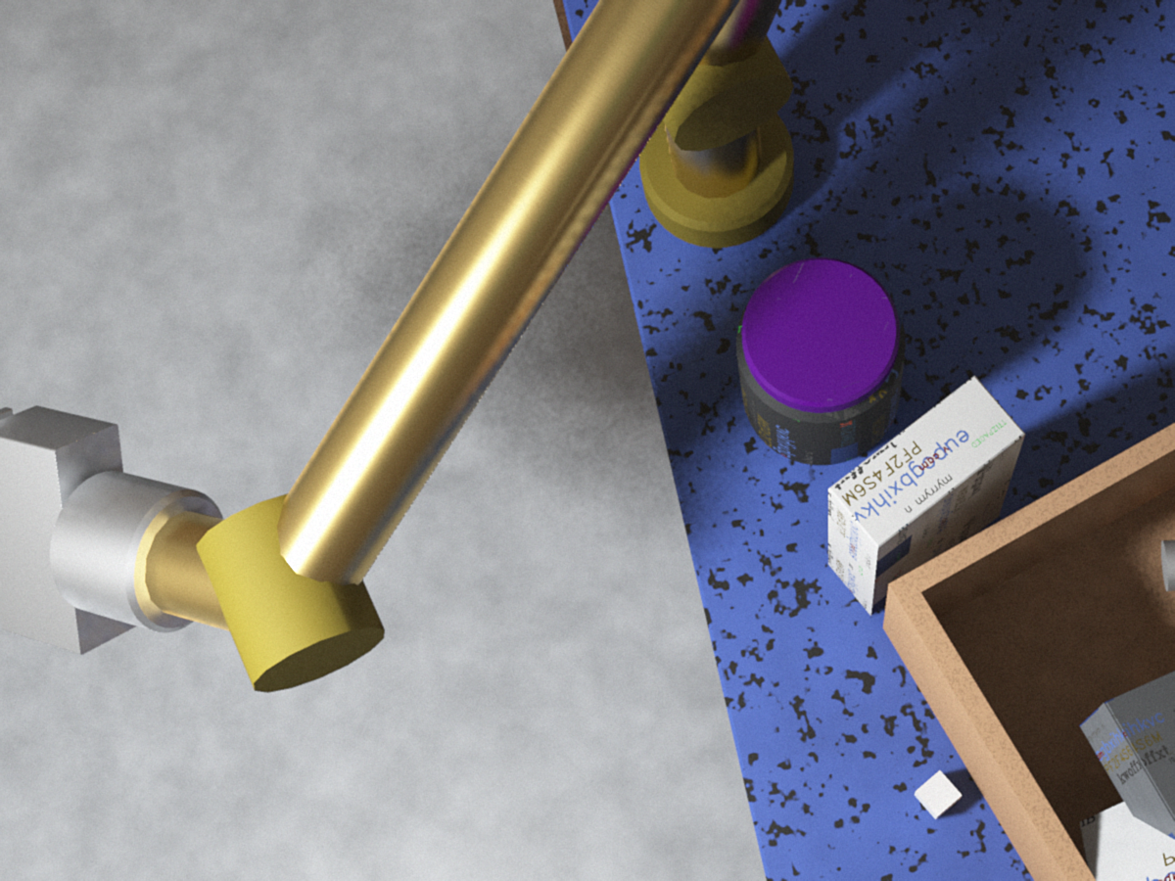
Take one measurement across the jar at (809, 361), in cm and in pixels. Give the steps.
Actual size ~ 8.5 cm
Edges: (738, 361), (903, 361)
Size in pixels = 903 - 738 = 165 px
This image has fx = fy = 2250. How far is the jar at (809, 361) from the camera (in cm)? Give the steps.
Distance from the camera = focal length * actual size / size in pixels = 2250 * 8.5 / 165 = 115.9 cm
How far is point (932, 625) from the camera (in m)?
1.110
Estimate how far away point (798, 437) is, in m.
1.203
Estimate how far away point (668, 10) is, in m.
0.949
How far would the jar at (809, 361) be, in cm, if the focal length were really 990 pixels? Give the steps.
Distance from the camera = focal length * actual size / size in pixels = 990 * 8.5 / 165 = 51.0 cm
